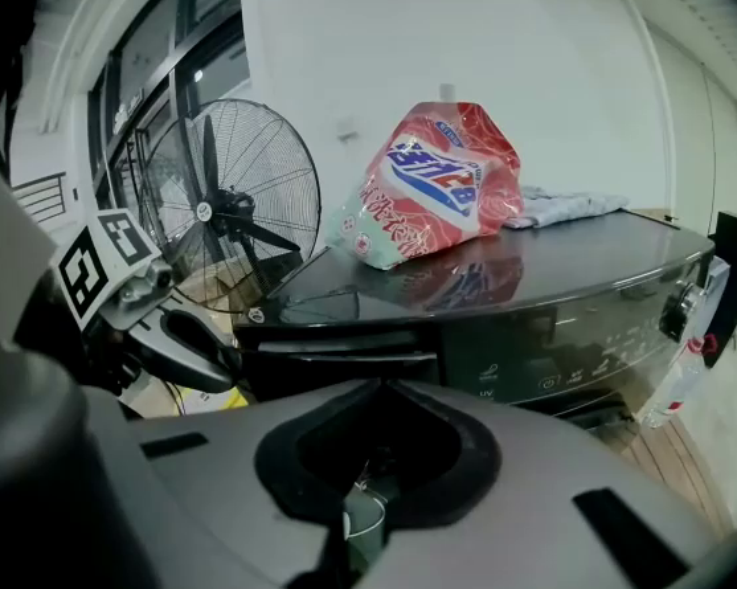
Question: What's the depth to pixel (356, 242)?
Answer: Approximately 22.4 cm.

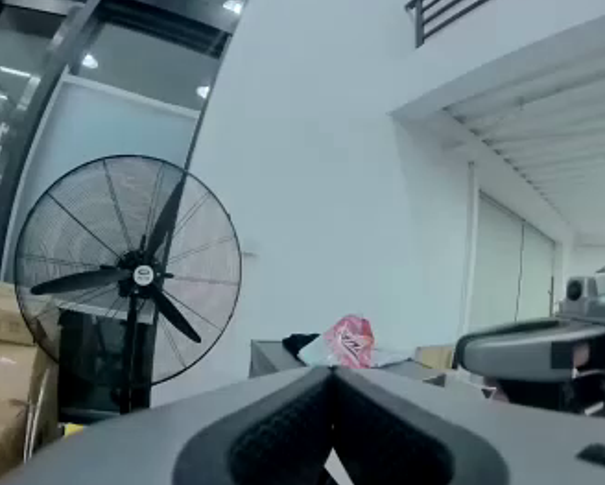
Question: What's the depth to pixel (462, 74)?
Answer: Approximately 129.4 cm.

